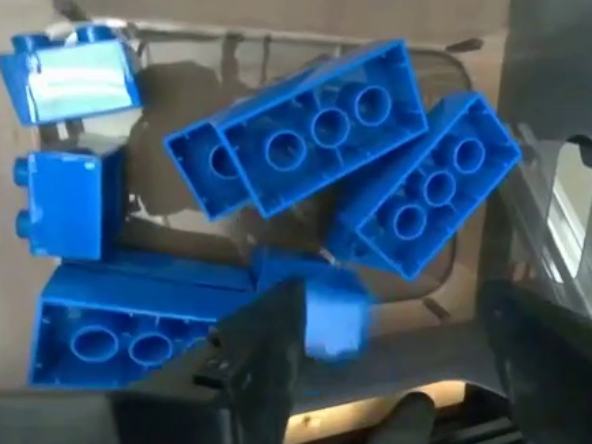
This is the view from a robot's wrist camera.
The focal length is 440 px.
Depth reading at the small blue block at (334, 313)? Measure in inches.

6.0

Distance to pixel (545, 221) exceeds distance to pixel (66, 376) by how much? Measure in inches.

1.3

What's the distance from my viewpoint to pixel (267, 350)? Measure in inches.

2.9

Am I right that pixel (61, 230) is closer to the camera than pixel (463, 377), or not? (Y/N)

Y

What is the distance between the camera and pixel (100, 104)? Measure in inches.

5.2

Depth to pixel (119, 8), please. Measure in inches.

6.2

